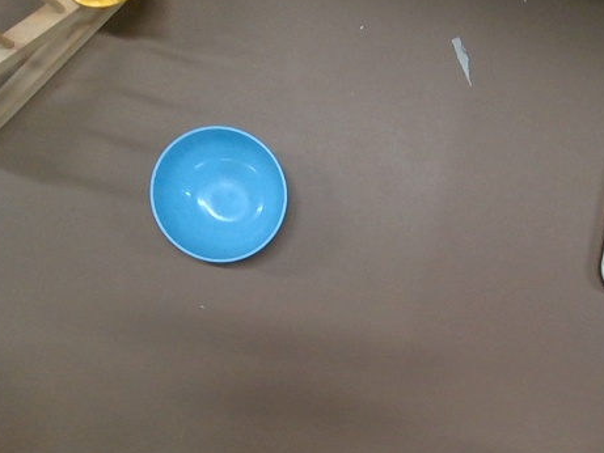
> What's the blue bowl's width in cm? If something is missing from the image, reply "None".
It's about 13.5 centimetres across.
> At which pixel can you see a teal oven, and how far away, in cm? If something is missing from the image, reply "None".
None
